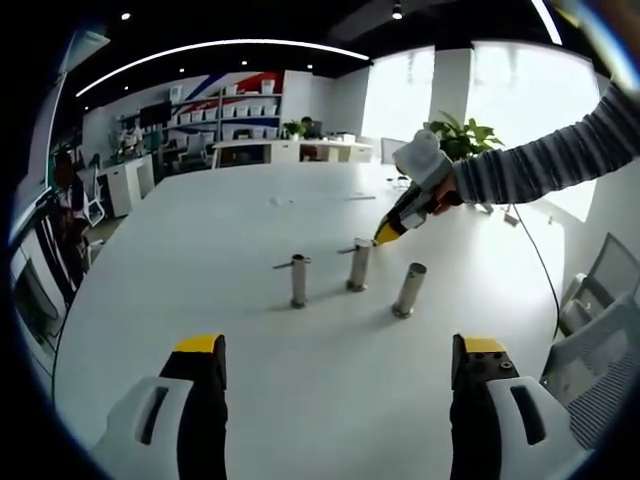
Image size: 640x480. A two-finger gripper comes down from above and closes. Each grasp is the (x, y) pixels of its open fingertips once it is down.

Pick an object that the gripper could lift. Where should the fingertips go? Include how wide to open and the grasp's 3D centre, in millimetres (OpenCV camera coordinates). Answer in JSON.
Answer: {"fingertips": [[399, 271], [421, 311]], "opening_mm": 65, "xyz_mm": [82, 50, 216]}

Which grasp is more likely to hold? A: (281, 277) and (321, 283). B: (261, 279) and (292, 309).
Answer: A

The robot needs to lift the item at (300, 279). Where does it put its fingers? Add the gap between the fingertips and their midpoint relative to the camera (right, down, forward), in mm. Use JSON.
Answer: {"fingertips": [[286, 276], [313, 287]], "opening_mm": 33, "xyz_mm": [-36, 39, 216]}

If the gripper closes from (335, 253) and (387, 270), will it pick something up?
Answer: Yes

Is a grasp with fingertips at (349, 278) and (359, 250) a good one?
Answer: Yes

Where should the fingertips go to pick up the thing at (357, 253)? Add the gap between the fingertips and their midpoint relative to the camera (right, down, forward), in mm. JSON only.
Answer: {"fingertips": [[349, 256], [370, 272]], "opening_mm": 36, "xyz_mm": [31, 24, 250]}

